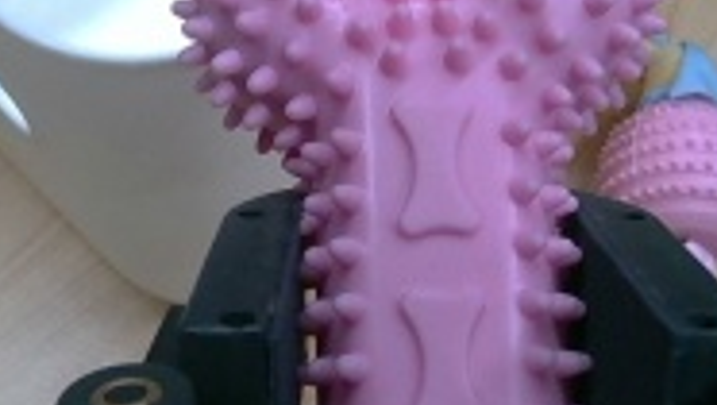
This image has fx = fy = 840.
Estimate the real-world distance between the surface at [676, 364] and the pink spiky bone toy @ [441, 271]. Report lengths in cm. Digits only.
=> 2.4
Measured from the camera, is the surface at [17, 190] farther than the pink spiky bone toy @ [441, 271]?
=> yes
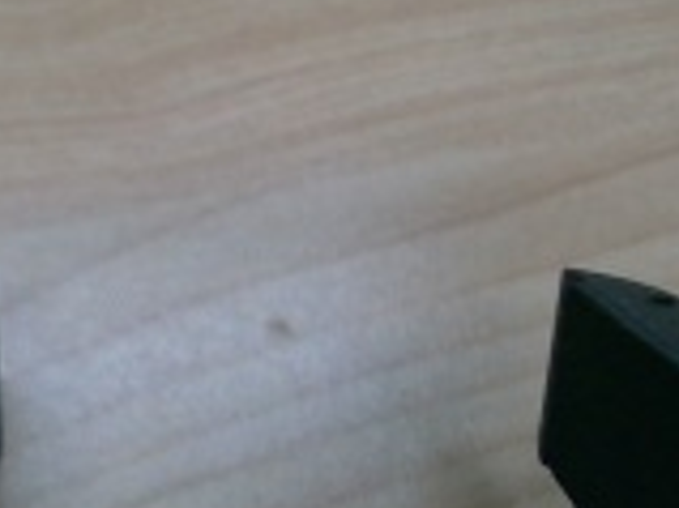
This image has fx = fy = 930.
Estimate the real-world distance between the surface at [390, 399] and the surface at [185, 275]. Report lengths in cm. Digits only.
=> 3.0
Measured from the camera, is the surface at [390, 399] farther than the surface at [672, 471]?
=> yes
